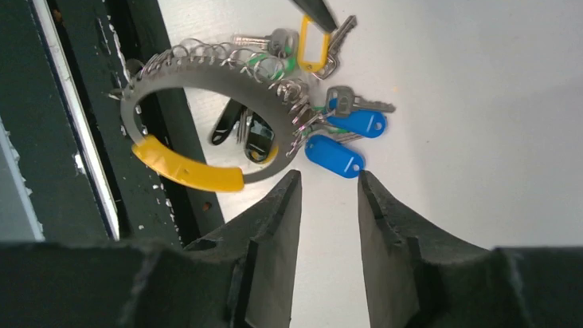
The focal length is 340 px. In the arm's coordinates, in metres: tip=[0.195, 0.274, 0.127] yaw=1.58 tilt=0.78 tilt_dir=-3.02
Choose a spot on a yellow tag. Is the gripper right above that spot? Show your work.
Yellow tag: pixel (313, 44)
Spot straight below the gripper: (346, 140)
Error right in the picture ~ -0.025 m
Error up in the picture ~ 0.073 m
Picture right, in the arm's axes = (cos(yaw), sin(yaw)) = (cos(1.58), sin(1.58)) = (-0.009, 1.000)
Picture up, in the arm's axes = (-sin(yaw), cos(yaw)) = (-1.000, -0.009)
Move = error right * picture right + error up * picture up = -0.025 * (-0.009, 1.000) + 0.073 * (-1.000, -0.009) = (-0.073, -0.026) m
Target = tip + move = (0.195, 0.274) + (-0.073, -0.026) = (0.122, 0.248) m
Length of the move = sqrt((-0.073)**2 + (-0.026)**2) = 0.077 m
Lined up (within 0.02 m)? 0.077 >= 0.02, so no
